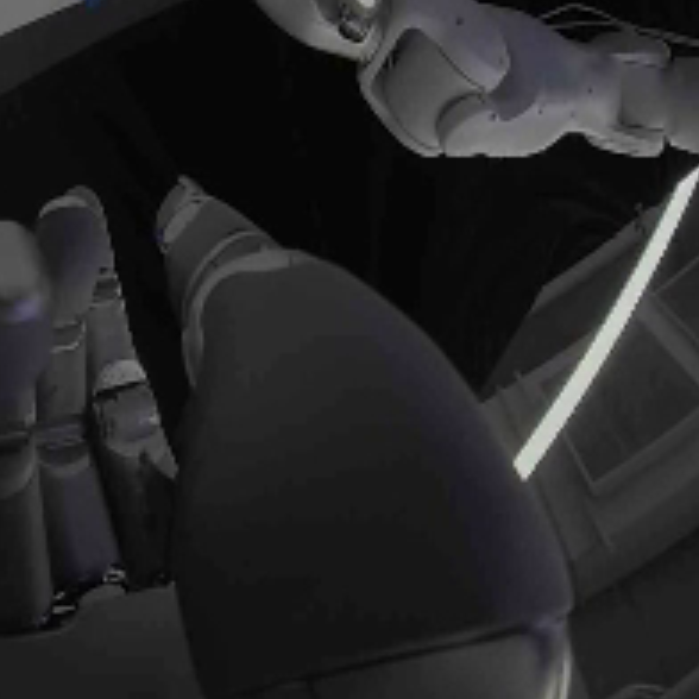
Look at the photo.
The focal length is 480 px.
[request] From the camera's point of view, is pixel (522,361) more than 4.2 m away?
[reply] no
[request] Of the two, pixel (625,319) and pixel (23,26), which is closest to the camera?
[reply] pixel (23,26)
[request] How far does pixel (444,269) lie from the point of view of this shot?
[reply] 1.34 m
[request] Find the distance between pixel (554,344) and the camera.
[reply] 2.92 m
